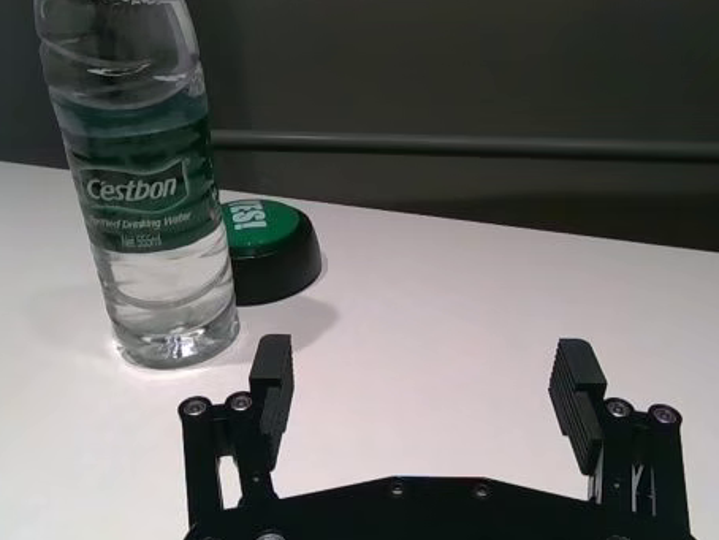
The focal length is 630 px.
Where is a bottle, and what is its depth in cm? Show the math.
Position in the image: (119, 53)
Edge pixels: (63, 139), (206, 110)
Span in pixels = sqrt((206 - 63)**2 + (139 - 110)**2) = 146 px
Actual span ~ 5.8 cm
Depth = focal length * actual span / span in pixels = 630 * 5.8 / 146 = 25.0 cm
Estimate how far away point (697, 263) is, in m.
0.40
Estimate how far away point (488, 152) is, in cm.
71.7
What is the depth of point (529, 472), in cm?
25.3
